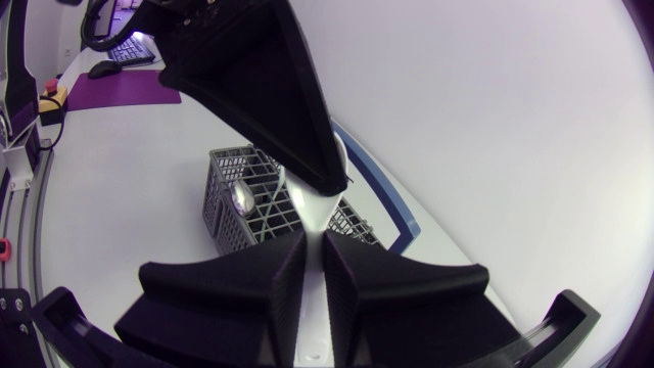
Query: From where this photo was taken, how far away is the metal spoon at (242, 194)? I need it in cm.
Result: 21.2cm
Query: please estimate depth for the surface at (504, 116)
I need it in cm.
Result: 46.3cm
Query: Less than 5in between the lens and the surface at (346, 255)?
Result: yes
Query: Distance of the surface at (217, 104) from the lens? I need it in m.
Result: 0.074m
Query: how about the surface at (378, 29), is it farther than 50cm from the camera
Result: yes
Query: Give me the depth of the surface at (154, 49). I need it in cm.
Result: 70.8cm
